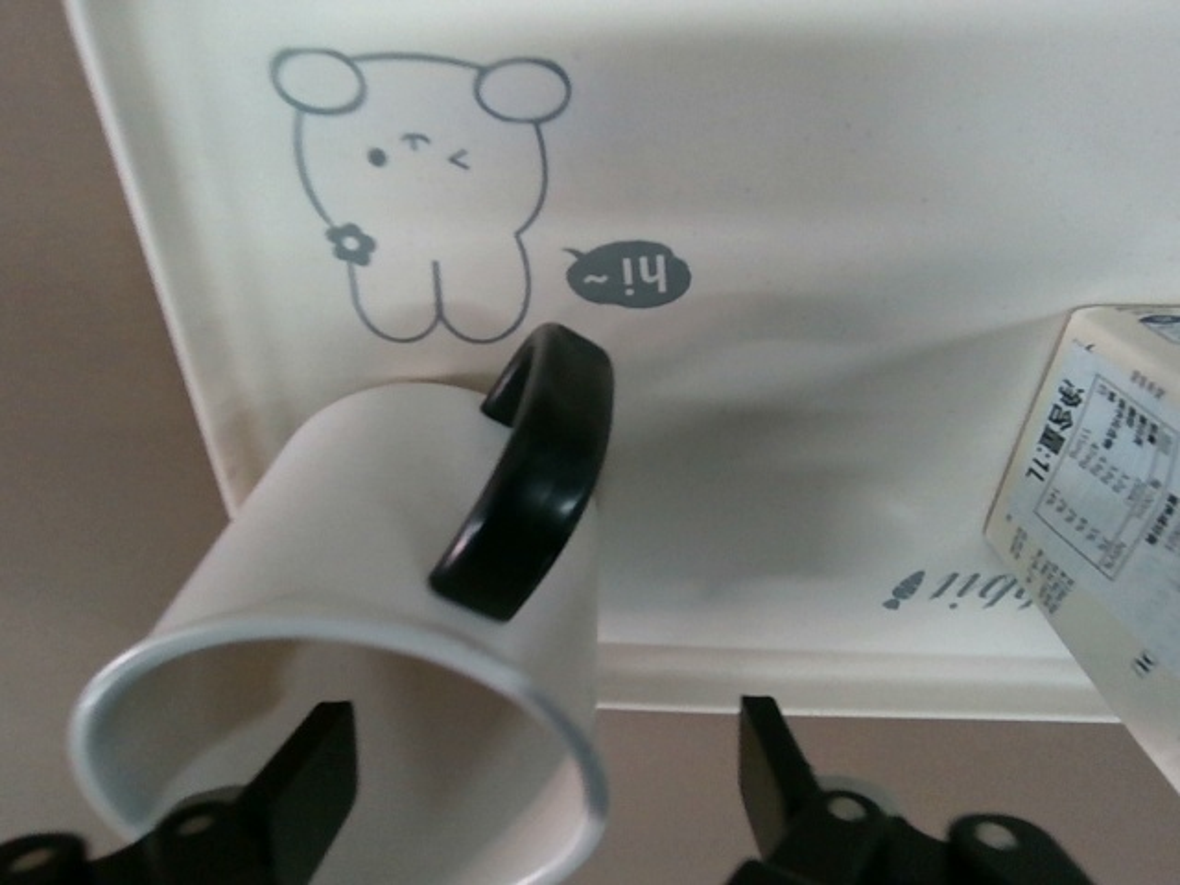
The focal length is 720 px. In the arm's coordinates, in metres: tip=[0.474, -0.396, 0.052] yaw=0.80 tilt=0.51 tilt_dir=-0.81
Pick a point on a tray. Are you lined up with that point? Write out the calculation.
Tray: pixel (885, 222)
Spot straight below the gripper: (551, 720)
Gap right in the image ≈ 0.076 m
Gap up in the image ≈ 0.096 m
Image right, in the arm's axes = (cos(yaw), sin(yaw)) = (cos(0.80), sin(0.80)) = (0.697, 0.717)
Image up, in the arm's axes = (-sin(yaw), cos(yaw)) = (-0.717, 0.697)
Move = gap right * image right + gap up * image up = 0.076 * (0.697, 0.717) + 0.096 * (-0.717, 0.697) = (-0.016, 0.121) m
Target = tip + move = (0.474, -0.396) + (-0.016, 0.121) = (0.458, -0.275) m
Length of the move = sqrt((-0.016)^2 + 0.121^2) = 0.122 m
Lined up (within 0.02 m)? 0.122 >= 0.02, so no
